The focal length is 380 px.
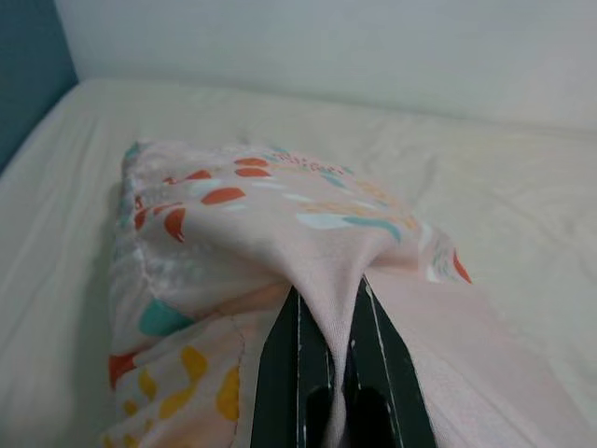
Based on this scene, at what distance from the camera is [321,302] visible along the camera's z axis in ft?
0.26

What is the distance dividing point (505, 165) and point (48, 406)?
2.734 feet

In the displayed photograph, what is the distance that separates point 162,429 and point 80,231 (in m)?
0.46

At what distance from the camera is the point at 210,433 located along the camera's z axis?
0.10 m

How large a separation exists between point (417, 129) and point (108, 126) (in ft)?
2.01

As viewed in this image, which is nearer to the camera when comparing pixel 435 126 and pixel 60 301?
pixel 60 301

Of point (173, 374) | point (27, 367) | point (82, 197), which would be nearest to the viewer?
point (173, 374)

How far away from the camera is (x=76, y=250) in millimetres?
472

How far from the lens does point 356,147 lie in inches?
29.06

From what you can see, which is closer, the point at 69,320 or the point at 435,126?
the point at 69,320

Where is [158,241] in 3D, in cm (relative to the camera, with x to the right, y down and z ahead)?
(-6.6, 0.9, 17.6)

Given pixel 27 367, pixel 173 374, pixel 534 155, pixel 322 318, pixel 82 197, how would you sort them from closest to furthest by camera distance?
pixel 322 318 → pixel 173 374 → pixel 27 367 → pixel 82 197 → pixel 534 155

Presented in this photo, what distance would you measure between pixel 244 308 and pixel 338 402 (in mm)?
54

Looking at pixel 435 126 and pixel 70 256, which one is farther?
pixel 435 126

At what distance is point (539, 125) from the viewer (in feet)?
3.00

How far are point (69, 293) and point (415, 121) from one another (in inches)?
28.67

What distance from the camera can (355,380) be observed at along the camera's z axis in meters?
0.07

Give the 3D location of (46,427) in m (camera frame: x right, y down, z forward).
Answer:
(-0.228, 0.185, 0.339)

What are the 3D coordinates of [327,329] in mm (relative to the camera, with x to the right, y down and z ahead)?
(5, 22, 77)

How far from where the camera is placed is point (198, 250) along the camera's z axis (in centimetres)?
14.8

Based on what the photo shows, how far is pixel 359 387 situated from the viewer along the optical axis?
0.223 feet

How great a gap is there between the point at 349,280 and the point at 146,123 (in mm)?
703

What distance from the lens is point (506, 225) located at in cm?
63.8
